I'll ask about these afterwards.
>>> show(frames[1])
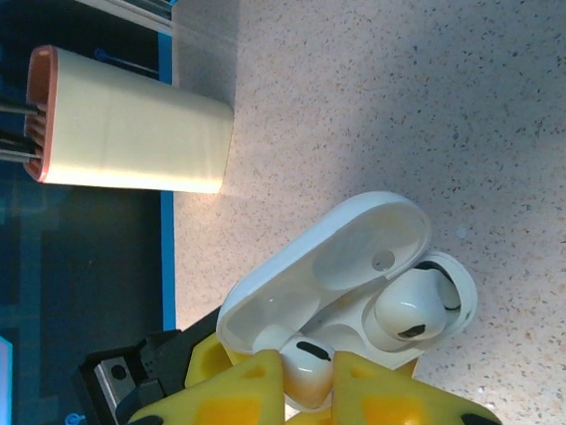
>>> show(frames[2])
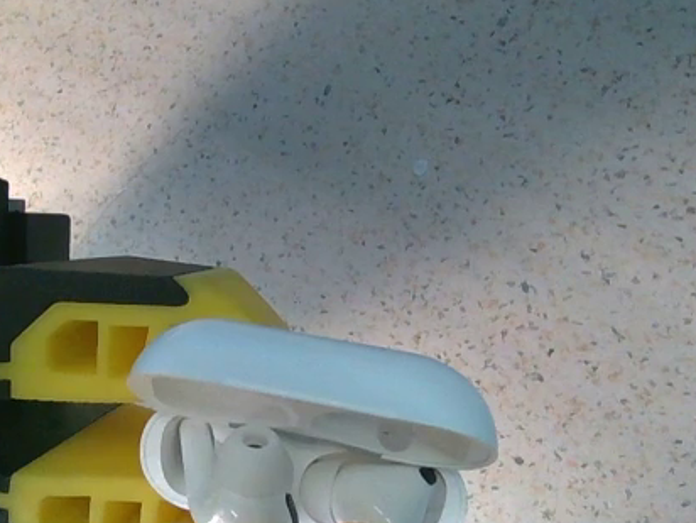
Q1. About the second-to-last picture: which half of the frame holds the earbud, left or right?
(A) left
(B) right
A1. (B) right

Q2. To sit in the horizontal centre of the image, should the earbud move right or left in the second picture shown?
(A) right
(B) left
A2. (A) right

